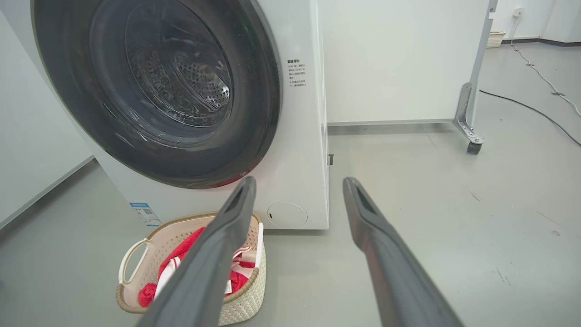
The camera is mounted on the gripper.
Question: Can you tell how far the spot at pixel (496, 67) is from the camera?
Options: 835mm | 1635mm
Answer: 1635mm

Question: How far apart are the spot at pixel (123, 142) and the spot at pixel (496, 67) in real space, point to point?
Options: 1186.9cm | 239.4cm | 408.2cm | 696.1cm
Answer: 239.4cm

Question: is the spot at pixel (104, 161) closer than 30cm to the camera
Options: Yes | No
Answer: No

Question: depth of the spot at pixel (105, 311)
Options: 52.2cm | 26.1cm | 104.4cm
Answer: 52.2cm

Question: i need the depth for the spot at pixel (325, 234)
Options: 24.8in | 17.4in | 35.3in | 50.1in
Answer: 24.8in

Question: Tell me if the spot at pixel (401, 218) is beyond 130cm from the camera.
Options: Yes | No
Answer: No

